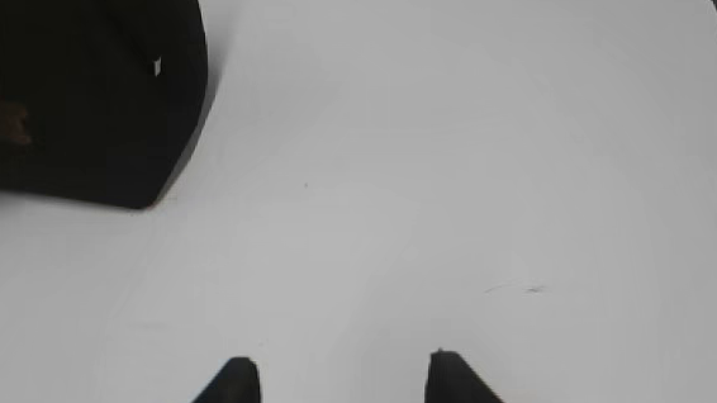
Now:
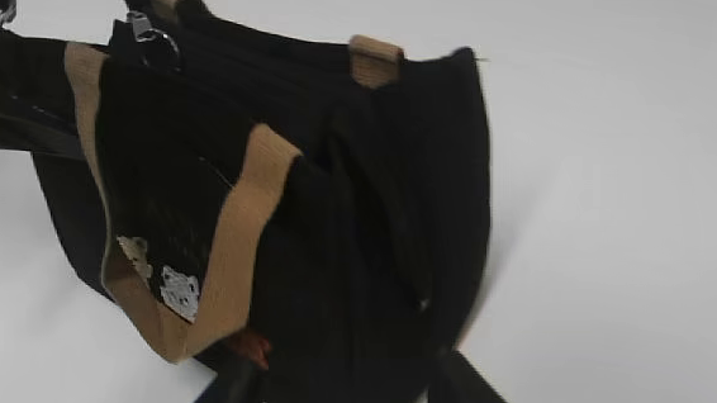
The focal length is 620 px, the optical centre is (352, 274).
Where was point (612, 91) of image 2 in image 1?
out of view
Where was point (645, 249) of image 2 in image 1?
[358, 11]
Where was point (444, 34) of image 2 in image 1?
out of view
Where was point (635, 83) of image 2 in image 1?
out of view
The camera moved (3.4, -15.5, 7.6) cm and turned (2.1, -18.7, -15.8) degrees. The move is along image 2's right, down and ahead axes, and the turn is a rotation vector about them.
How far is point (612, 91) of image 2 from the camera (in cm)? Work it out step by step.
Same point in image 1: out of view, so can't triangulate
Depth by eye ≈ 51.5 cm
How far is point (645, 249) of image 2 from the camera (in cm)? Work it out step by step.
Same point in image 1: (358, 11)
Lens distortion: small
Corrected for the turn = (358, 11) rotated by (-2.1, 18.7, 15.8) degrees = (640, 59)
Disparity in y = 59 − 249 = -190 px
Pixels from centre = 59 − 274 = -215 px
Depth = (focal length × move down − pixels from centre × move ahead) / disparity = (620 × (-15.5) − (-215) × 7.6) / (-190) = (-9610 − (-1634)) / (-190) = -7976 / (-190) = 42.0 cm
